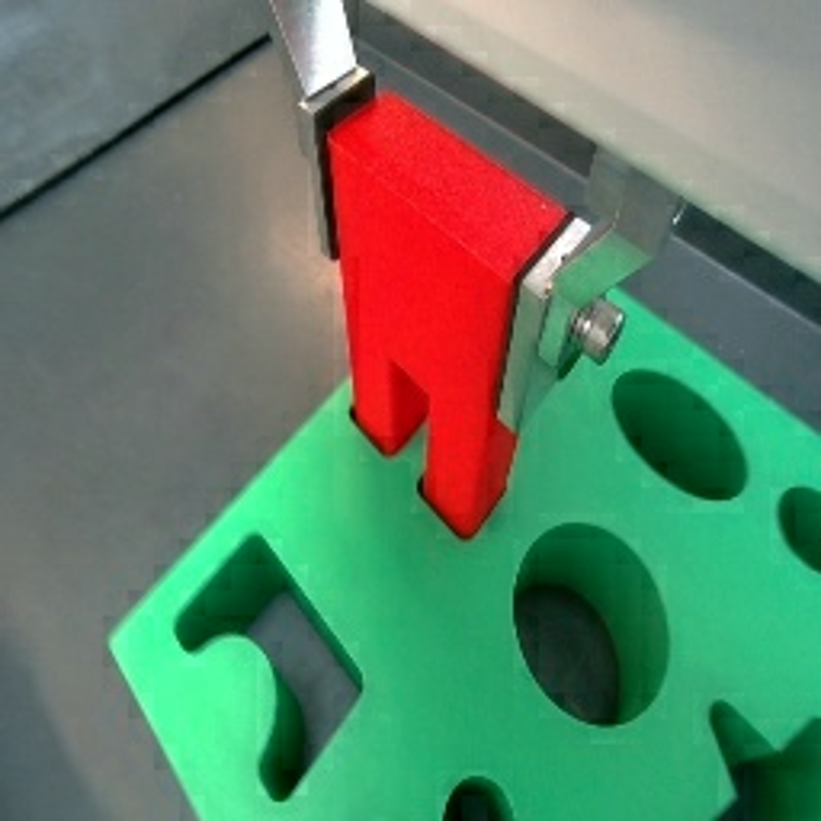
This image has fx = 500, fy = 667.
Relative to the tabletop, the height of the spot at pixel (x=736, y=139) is 18 centimeters.
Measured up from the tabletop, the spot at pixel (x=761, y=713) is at 5 centimeters.
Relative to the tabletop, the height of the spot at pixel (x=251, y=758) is 5 centimeters.
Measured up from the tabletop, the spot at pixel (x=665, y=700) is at 5 centimeters.
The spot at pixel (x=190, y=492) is 0 centimeters above the tabletop.
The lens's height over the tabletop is 22 centimeters.
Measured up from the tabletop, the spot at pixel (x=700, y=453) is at 3 centimeters.
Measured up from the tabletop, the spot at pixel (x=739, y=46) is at 19 centimeters.
